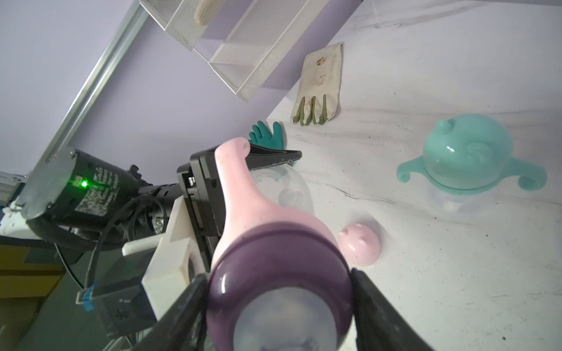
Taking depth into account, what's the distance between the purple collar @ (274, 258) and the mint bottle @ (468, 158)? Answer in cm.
20.8 centimetres
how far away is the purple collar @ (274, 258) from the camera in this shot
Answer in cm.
7.4 centimetres
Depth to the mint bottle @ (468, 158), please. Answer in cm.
17.9 centimetres
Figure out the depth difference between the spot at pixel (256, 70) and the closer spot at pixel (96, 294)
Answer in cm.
35.7 centimetres
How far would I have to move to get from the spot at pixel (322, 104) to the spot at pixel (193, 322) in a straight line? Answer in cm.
53.1 centimetres
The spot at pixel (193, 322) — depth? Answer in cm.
7.8 centimetres
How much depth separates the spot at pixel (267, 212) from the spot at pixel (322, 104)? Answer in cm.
44.2 centimetres
